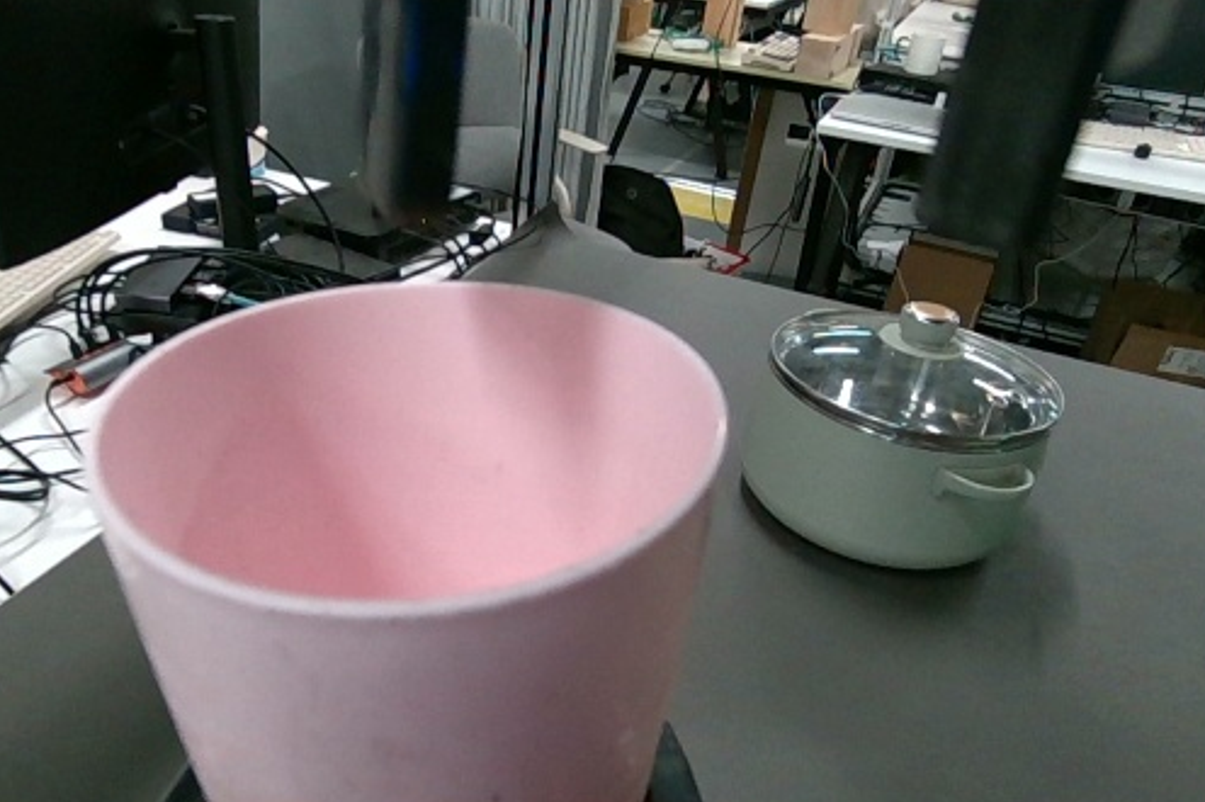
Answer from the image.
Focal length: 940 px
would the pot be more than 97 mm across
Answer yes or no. Yes.
